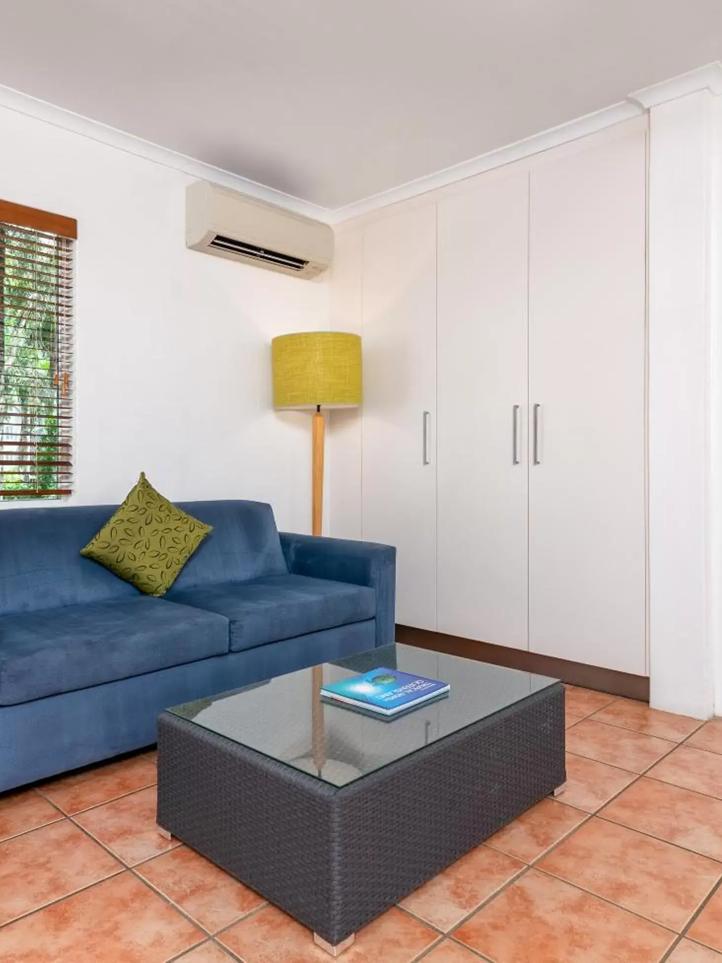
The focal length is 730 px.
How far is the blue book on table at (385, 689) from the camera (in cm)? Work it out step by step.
Endpoints: (320, 694), (450, 687)
True size ~ 36.2 cm
Size in the image = sqrt((450 - 320)**2 + (694 - 687)**2) = 130 px
Depth = focal length * true size / size in the image = 730 * 36.2 / 130 = 203.3 cm
